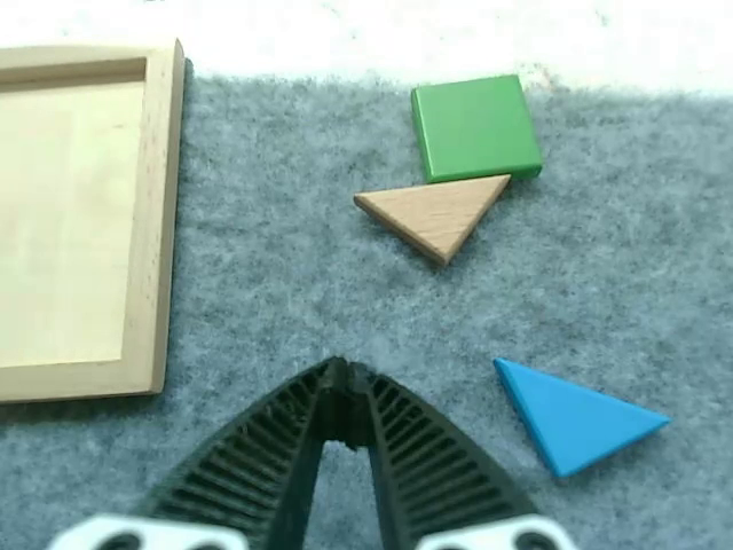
Taking depth into account, the point at (x=686, y=518) and the point at (x=527, y=185) are 10 cm apart.
The direct distance between the point at (x=586, y=16) and the point at (x=135, y=144) works out to 16 cm.
In this photo, of the point at (x=586, y=16) and the point at (x=113, y=387), the one closer to the camera is the point at (x=113, y=387).
